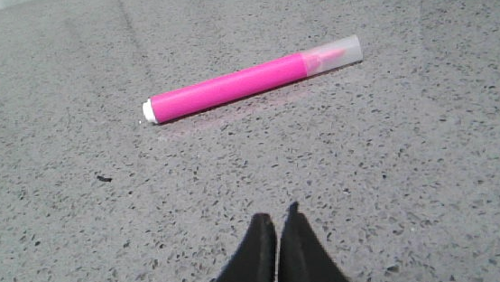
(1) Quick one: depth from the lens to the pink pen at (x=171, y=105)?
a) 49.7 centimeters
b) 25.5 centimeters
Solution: b) 25.5 centimeters
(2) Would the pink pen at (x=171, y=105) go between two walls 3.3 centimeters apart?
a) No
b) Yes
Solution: b) Yes
